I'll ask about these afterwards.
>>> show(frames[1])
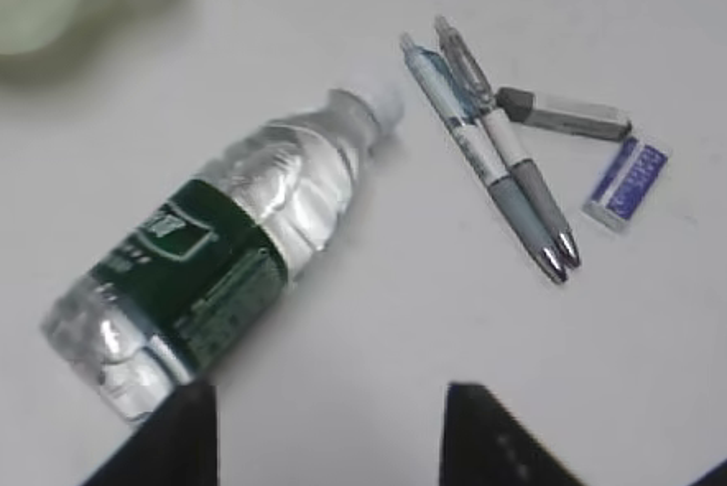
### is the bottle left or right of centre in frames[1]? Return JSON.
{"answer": "left"}

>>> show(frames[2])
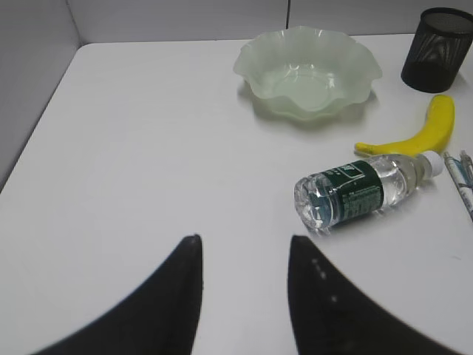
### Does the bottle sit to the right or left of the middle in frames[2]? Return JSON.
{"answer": "right"}

